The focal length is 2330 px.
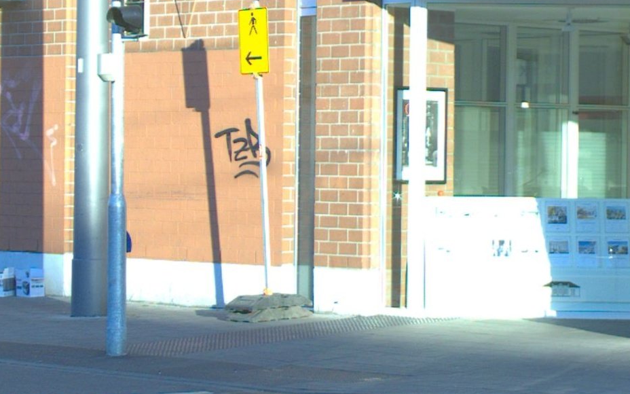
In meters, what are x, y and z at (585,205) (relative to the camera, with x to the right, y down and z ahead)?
(2.60, 0.08, 22.45)

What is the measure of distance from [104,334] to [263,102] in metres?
3.14

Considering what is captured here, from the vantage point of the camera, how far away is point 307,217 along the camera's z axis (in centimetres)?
2307

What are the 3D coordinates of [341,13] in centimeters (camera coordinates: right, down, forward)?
(26, -176, 2254)

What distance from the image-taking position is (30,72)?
84.9 ft

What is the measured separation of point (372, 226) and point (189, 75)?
2.98m

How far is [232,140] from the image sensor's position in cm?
2364

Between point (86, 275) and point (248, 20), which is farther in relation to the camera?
point (86, 275)

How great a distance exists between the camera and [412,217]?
2246cm

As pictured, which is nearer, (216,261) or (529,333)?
(529,333)

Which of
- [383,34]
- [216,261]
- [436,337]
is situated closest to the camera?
[436,337]

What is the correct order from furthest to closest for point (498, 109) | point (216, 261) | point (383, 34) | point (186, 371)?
point (498, 109) > point (216, 261) > point (383, 34) > point (186, 371)

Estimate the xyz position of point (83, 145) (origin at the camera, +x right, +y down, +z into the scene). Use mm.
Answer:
(-2521, -565, 25283)

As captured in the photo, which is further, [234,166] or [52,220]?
[52,220]

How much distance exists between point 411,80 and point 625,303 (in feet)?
9.61

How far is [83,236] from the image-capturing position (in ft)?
83.2

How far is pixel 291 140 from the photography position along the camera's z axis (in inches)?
909

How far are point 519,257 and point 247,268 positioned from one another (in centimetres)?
295

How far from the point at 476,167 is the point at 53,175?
513 cm

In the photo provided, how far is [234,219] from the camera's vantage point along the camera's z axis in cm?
2372

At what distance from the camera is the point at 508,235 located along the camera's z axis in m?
22.3

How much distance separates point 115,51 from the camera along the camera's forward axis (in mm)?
22866

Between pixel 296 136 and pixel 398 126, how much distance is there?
4.23 ft
